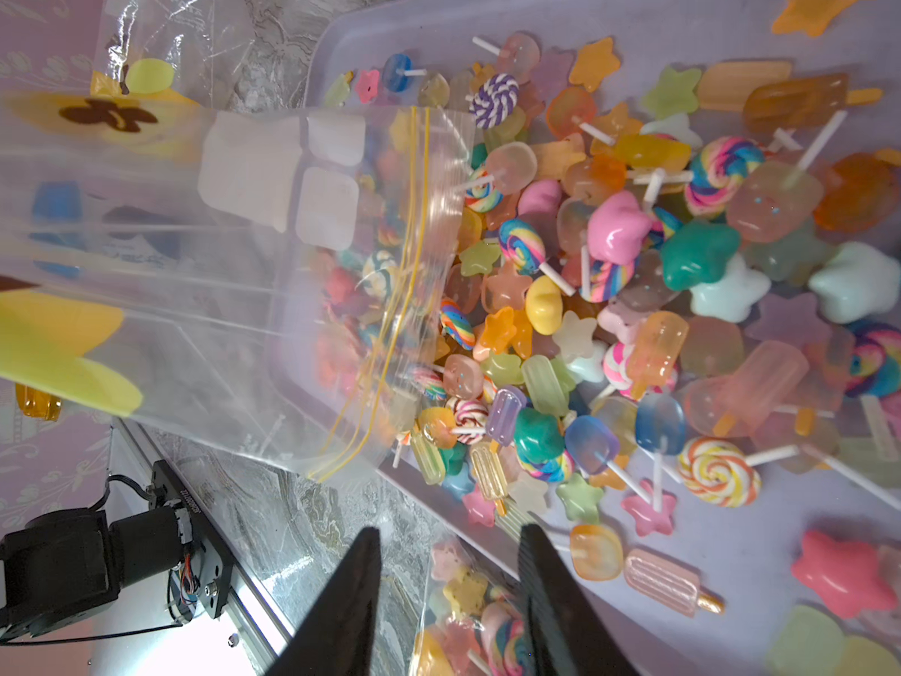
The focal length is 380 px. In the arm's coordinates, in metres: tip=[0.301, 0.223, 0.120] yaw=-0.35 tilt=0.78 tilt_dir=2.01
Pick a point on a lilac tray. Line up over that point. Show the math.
Lilac tray: pixel (705, 644)
Spot straight below the gripper: (568, 460)
Gap right in the image ≈ 0.050 m
Gap up in the image ≈ -0.062 m
Image right, in the arm's axes = (cos(yaw), sin(yaw)) = (cos(-0.35), sin(-0.35)) = (0.939, -0.343)
Image up, in the arm's axes = (-sin(yaw), cos(yaw)) = (0.343, 0.939)
Move = gap right × image right + gap up × image up = 0.050 × (0.939, -0.343) + (-0.062) × (0.343, 0.939) = (0.026, -0.075) m
Goal = tip + move = (0.301, 0.223) + (0.026, -0.075) = (0.327, 0.148) m
Length of the move = √(0.026² + (-0.075)²) = 0.079 m
Lined up before the move (within 0.02 m)? 0.079 ≥ 0.02, so no
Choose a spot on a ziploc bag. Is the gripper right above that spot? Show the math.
Ziploc bag: pixel (172, 48)
Spot straight below the gripper: (568, 460)
Gap right in the image ≈ -0.315 m
Gap up in the image ≈ 0.286 m
Image right, in the arm's axes = (cos(yaw), sin(yaw)) = (cos(-0.35), sin(-0.35)) = (0.939, -0.343)
Image up, in the arm's axes = (-sin(yaw), cos(yaw)) = (0.343, 0.939)
Move = gap right × image right + gap up × image up = -0.315 × (0.939, -0.343) + 0.286 × (0.343, 0.939) = (-0.198, 0.377) m
Goal = tip + move = (0.301, 0.223) + (-0.198, 0.377) = (0.103, 0.600) m
Length of the move = √((-0.198)² + 0.377²) = 0.426 m
Lined up (within 0.02 m)? 0.426 ≥ 0.02, so no
